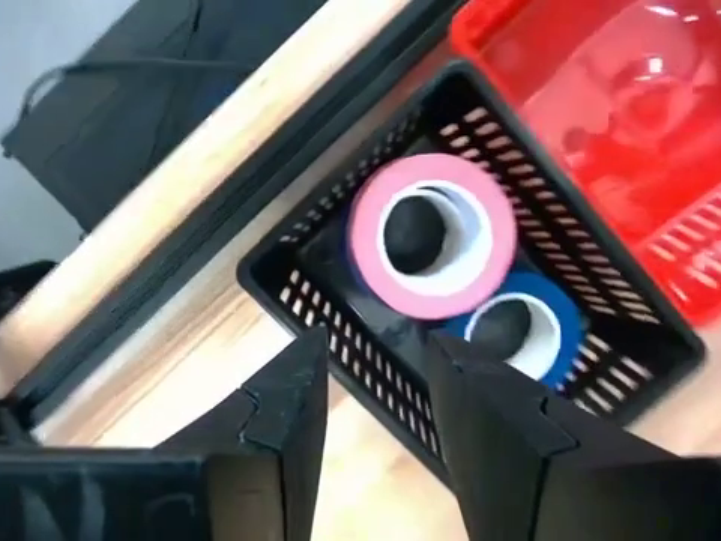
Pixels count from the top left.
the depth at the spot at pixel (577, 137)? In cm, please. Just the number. 22.9
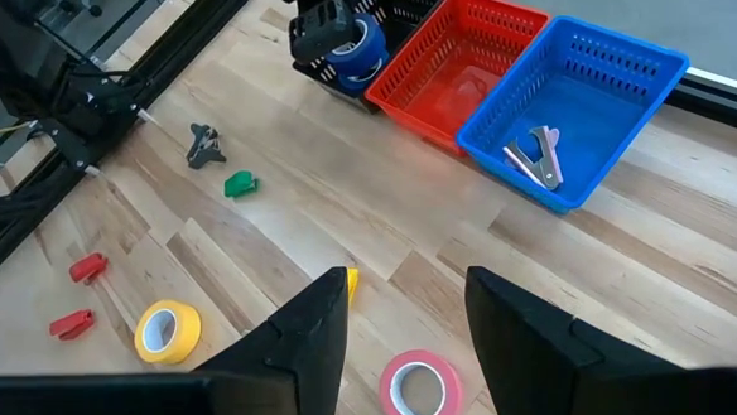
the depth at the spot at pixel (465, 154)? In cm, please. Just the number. 39.6
